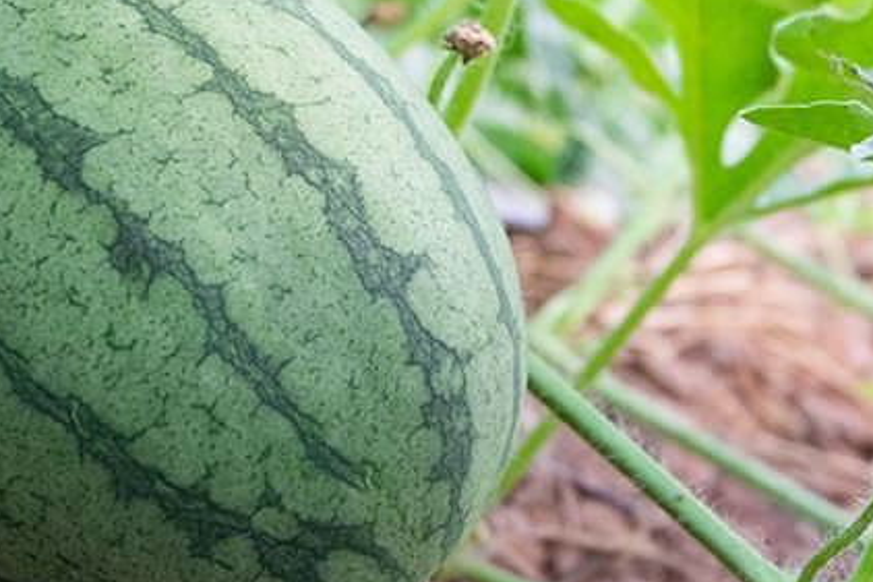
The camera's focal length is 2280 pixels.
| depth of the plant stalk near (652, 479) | 58 cm |
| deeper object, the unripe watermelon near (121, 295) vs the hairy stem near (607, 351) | the hairy stem |
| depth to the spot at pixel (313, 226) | 51 cm |
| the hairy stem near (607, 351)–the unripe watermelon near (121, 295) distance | 20 cm |
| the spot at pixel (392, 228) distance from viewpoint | 52 cm |
